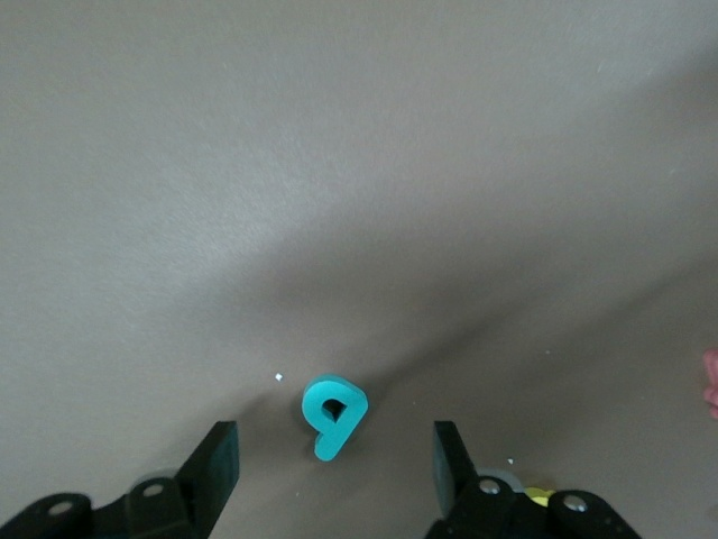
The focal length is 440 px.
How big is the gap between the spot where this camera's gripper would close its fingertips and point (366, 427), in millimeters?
27

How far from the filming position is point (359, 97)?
7.00 inches

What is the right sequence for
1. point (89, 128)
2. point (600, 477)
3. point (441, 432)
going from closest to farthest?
point (441, 432), point (89, 128), point (600, 477)

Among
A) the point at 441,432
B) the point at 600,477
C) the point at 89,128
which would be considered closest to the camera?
the point at 441,432

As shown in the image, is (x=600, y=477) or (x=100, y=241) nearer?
(x=100, y=241)

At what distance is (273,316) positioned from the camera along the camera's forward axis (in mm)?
181

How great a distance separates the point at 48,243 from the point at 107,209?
1.04 inches

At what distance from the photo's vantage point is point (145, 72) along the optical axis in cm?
17.0

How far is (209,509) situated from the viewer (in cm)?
12.7

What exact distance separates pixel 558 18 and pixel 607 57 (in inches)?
1.08

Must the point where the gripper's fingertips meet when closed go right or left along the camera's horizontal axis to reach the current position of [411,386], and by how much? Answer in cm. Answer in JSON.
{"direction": "right", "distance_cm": 3.1}

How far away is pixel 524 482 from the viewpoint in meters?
0.20

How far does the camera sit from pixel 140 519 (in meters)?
0.10

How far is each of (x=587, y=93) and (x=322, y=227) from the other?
0.13m

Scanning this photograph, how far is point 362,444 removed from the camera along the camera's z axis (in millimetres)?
188

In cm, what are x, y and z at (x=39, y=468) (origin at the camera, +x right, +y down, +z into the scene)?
(-13.2, 8.0, 17.7)

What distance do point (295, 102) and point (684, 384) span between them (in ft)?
0.71

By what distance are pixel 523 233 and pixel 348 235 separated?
0.08m

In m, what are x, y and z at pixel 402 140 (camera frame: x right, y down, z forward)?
(0.016, -0.055, 0.180)

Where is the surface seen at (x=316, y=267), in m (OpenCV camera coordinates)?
(-0.019, -0.003, 0.181)

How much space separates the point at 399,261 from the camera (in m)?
0.18

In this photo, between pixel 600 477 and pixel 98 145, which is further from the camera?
pixel 600 477

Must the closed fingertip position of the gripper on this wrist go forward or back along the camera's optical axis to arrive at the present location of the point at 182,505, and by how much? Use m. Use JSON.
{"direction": "back", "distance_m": 0.062}

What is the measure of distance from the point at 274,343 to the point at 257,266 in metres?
0.03

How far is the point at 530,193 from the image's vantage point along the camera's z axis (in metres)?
0.19

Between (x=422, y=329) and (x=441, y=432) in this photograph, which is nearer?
(x=441, y=432)

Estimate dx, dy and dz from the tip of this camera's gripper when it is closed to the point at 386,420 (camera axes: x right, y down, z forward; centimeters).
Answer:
(2.1, 0.1, 2.4)
